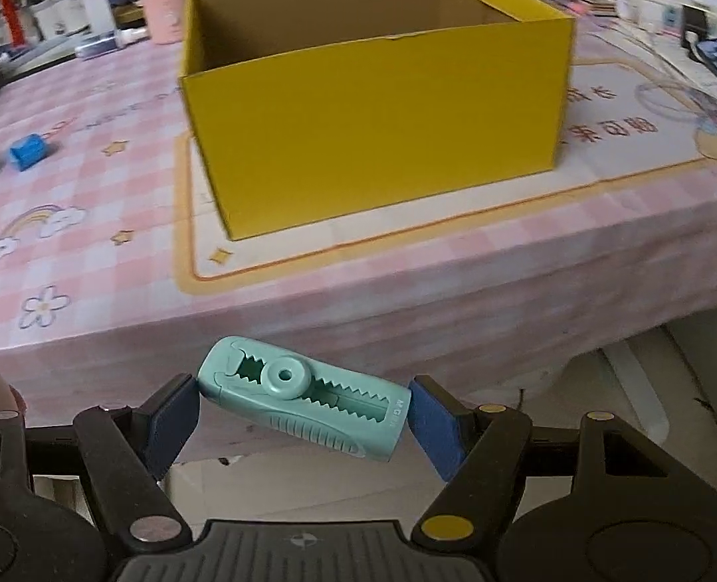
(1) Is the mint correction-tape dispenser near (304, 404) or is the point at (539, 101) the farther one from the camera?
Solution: the point at (539, 101)
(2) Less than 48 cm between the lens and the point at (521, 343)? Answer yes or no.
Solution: yes
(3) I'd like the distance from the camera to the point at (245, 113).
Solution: roughly 25.5 cm
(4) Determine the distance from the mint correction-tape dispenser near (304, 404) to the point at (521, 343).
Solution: roughly 29.4 cm
